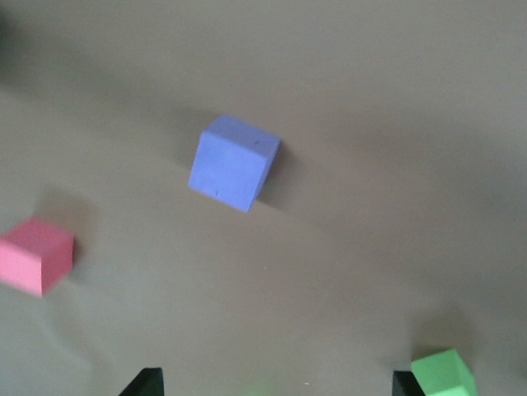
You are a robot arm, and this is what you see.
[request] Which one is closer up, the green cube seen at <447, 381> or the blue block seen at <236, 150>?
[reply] The blue block
